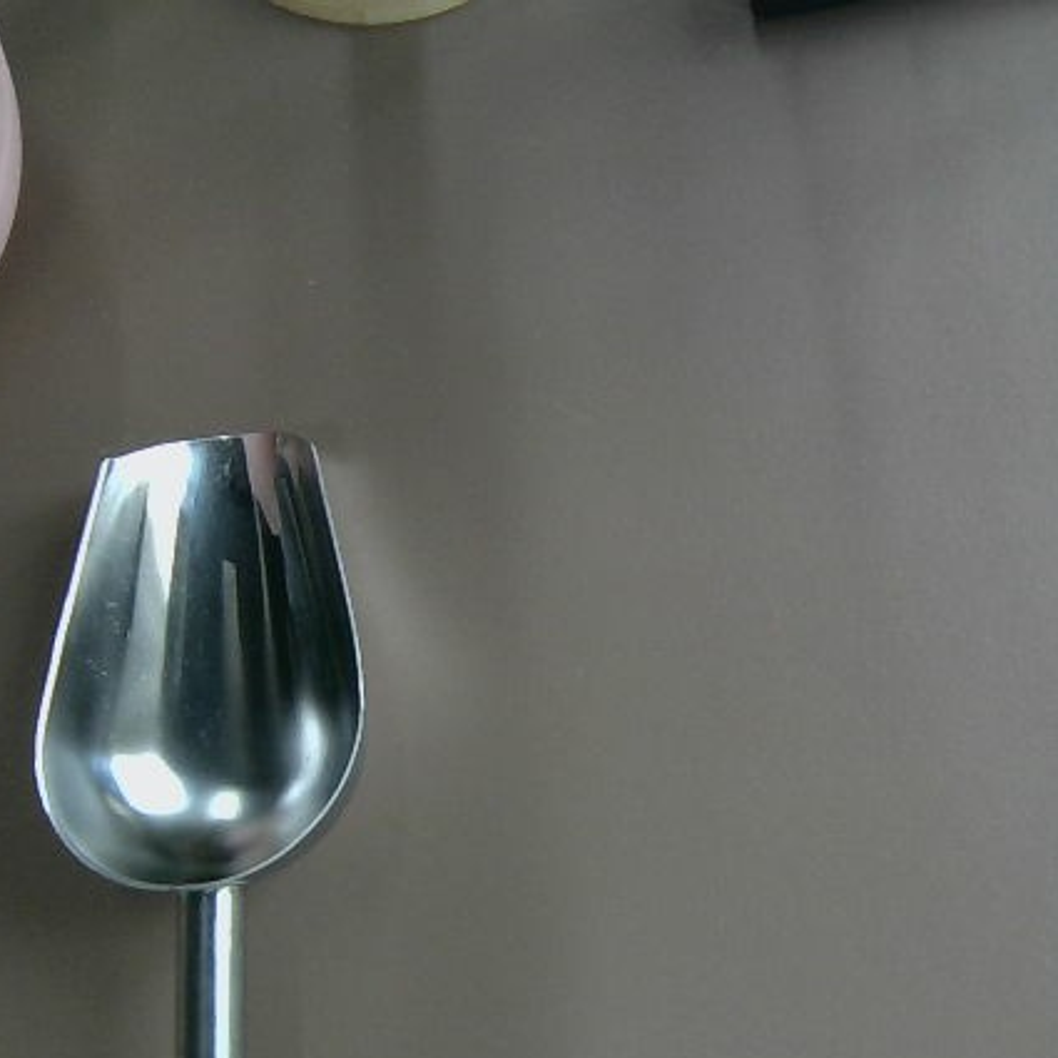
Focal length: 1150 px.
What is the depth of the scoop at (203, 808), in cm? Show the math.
Physical span: about 8.3 cm
Edge pixels: (35, 772), (313, 832)
Span in the image = sqrt((313 - 35)^2 + (832 - 772)^2) = 284 px
Distance from the camera = focal length * physical span / span in the image = 1150 * 8.3 / 284 = 33.6 cm
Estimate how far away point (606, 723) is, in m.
0.377
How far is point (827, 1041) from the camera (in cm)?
36.5
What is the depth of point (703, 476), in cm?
38.4
